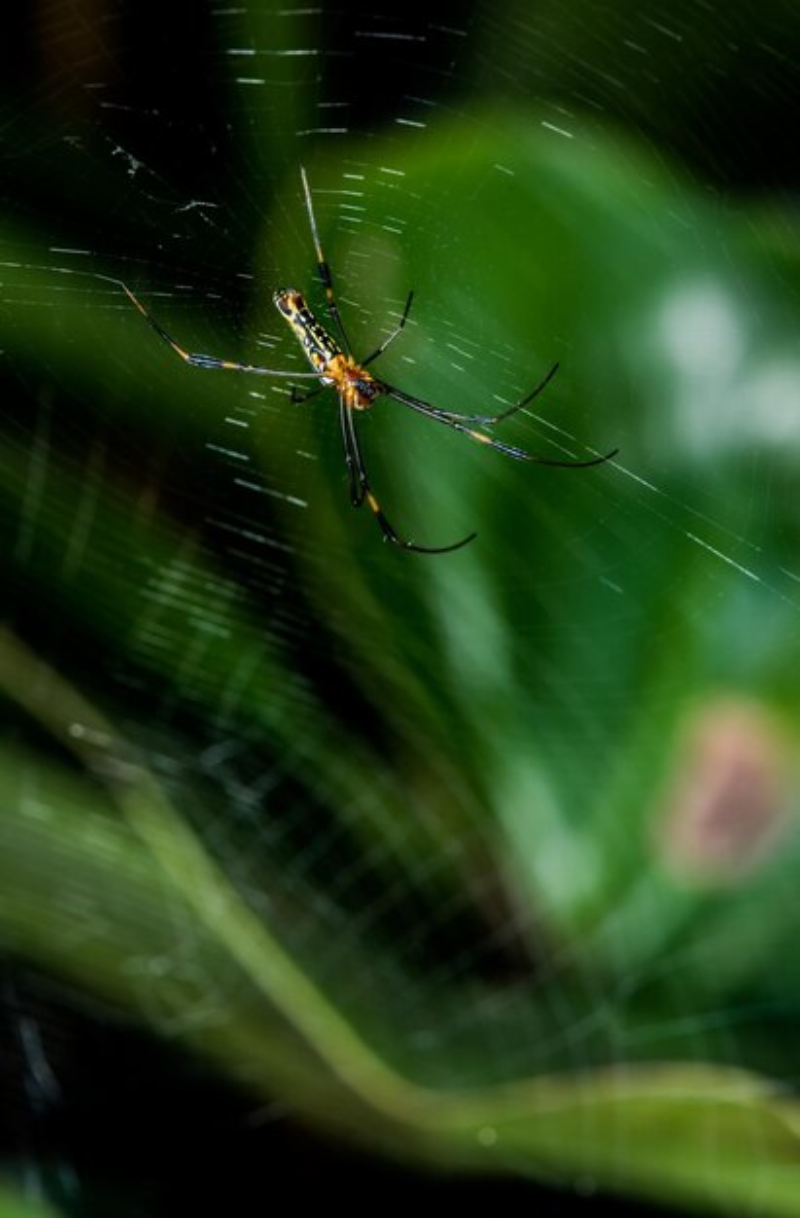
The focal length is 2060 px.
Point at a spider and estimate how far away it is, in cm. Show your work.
Location: (363, 386)
Edge pixels: (121, 285), (584, 467)
Size in pixels = √((584 - 121)² + (467 - 285)²) = 497 px
True size ≈ 11.0 cm
Distance = focal length × true size / size in pixels = 2060 × 11.0 / 497 = 45.6 cm
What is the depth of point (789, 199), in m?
0.371
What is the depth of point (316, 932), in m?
0.519
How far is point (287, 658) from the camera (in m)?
0.454
